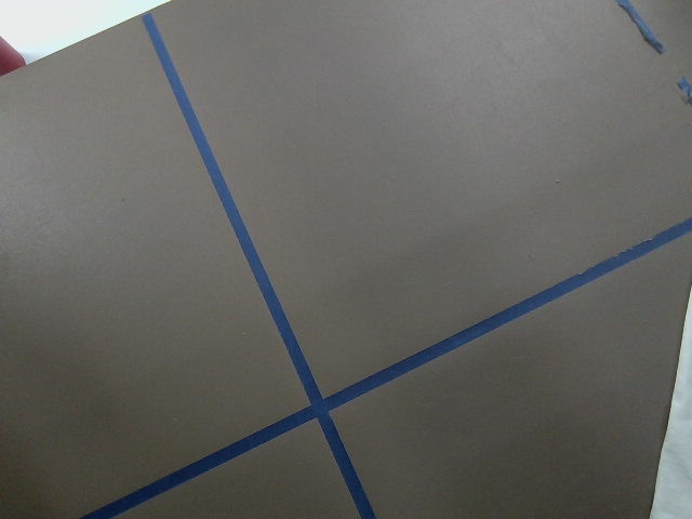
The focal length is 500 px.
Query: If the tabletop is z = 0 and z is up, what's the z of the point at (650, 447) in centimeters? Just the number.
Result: 0.0
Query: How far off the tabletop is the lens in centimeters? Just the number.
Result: 40.4
